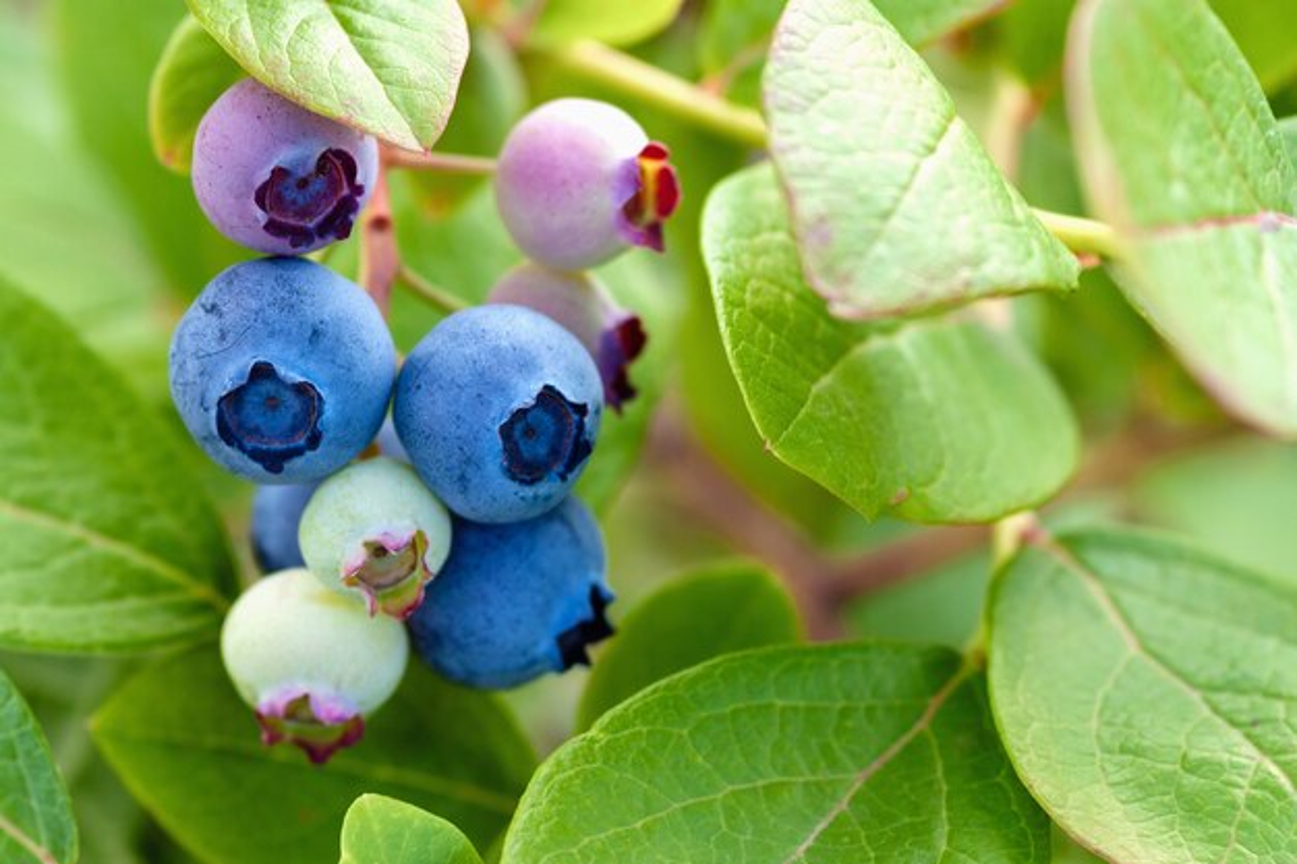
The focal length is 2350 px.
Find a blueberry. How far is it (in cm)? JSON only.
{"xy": [282, 369], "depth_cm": 14.2}
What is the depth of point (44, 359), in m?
0.172
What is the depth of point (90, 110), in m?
0.230
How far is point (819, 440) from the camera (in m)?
0.149
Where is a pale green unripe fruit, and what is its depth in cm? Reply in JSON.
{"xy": [311, 661], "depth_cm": 15.0}
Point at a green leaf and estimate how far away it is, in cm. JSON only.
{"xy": [877, 386], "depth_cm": 16.1}
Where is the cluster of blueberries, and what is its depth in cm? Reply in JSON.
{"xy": [419, 427], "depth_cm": 14.6}
